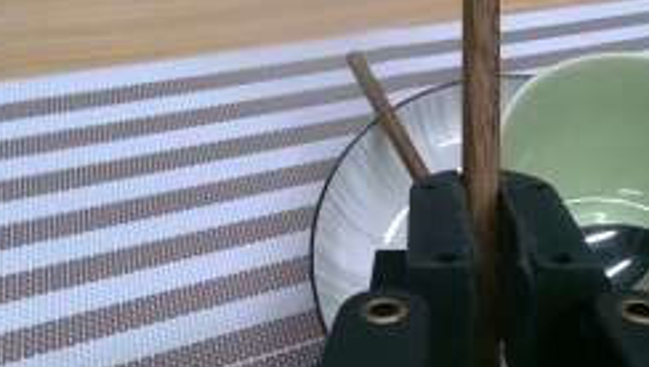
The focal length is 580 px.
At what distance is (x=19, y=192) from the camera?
24.4 cm

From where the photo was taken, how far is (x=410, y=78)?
0.290 metres

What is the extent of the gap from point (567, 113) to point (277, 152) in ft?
0.407

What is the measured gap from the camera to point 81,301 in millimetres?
213

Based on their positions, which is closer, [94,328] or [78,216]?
[94,328]

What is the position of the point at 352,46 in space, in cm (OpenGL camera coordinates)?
(1.6, 7.2, -30.7)

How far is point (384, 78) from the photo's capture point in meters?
0.290

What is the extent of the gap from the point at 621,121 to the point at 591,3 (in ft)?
0.590

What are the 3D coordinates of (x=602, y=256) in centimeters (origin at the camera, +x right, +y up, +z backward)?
(9.1, -2.4, -17.7)

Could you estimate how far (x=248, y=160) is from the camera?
0.255m

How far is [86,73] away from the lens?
290 millimetres

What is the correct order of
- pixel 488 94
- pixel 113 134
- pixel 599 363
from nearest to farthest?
1. pixel 599 363
2. pixel 488 94
3. pixel 113 134

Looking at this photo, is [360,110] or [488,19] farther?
[360,110]

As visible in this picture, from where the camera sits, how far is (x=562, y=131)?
7.58 inches

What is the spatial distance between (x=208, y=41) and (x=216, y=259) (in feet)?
0.435

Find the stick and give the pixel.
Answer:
(482, 70)

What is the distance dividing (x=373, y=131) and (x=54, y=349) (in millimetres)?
131

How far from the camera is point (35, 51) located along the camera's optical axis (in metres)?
0.299
